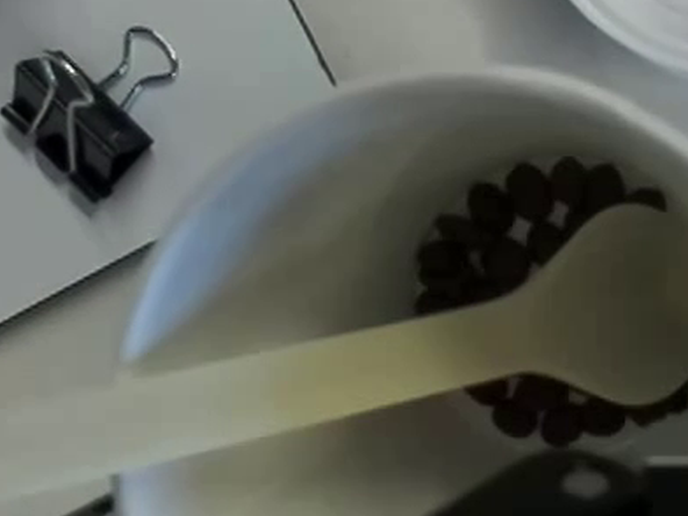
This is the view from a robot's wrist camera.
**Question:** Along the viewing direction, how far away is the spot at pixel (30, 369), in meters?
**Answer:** Estimated at 0.344m.

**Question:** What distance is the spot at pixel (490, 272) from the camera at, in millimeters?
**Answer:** 218mm or so.

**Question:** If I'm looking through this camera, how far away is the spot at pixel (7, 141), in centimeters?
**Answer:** The depth is 34.0cm.

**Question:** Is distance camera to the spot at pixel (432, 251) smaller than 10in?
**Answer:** yes

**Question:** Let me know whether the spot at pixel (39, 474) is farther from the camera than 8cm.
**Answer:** yes

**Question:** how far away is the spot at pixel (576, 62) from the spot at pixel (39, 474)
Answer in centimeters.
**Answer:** They're about 17.7cm apart.

